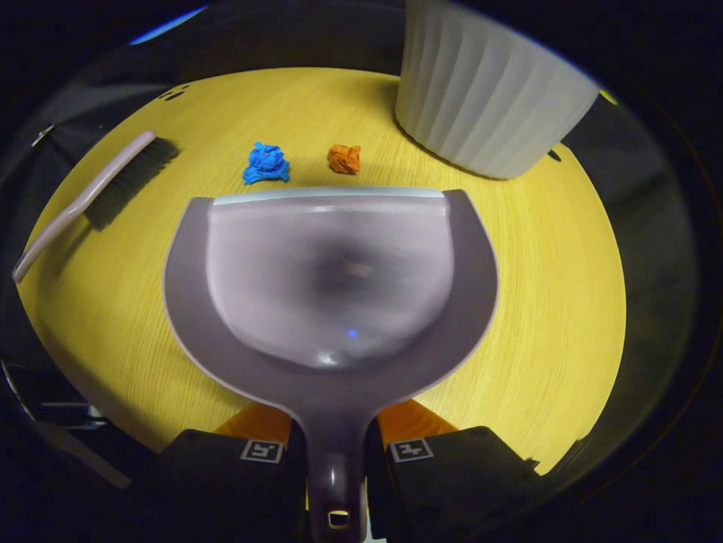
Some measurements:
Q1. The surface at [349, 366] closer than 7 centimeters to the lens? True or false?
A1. False.

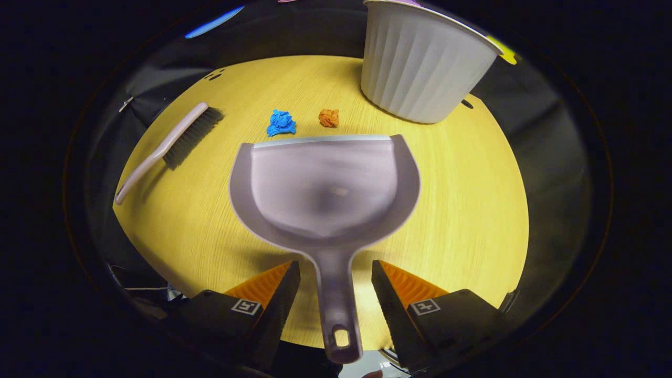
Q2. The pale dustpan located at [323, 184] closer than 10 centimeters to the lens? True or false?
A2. False.

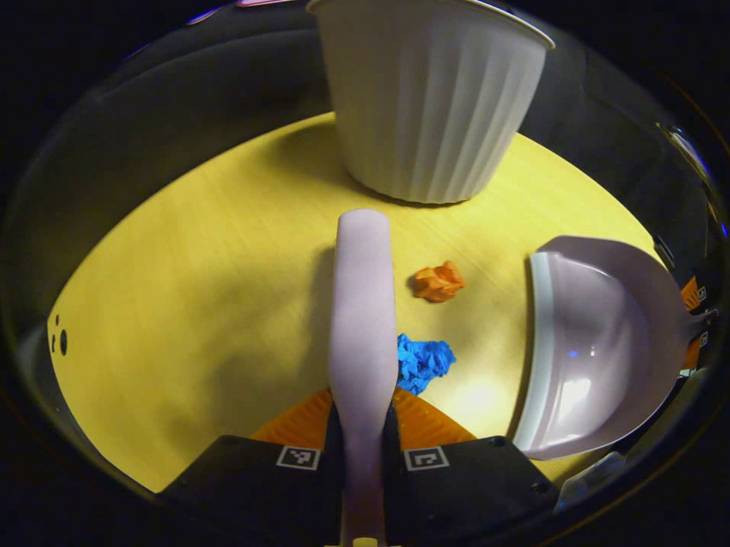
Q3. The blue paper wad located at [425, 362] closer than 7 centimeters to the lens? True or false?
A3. False.

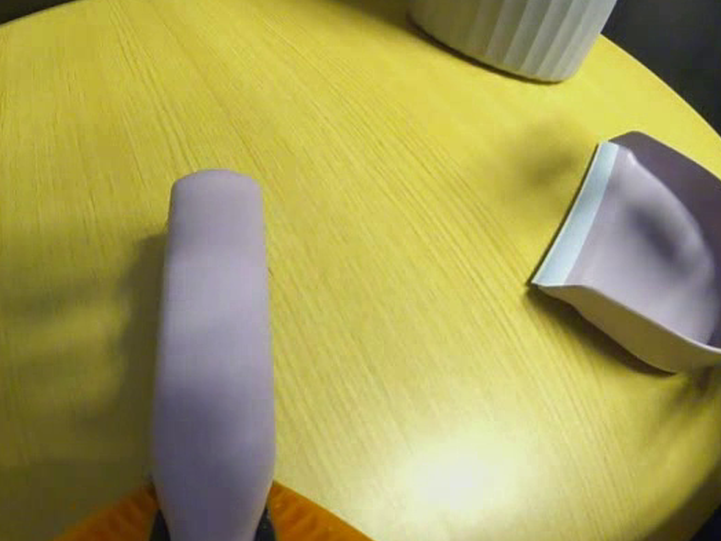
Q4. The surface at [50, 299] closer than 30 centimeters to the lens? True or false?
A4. True.

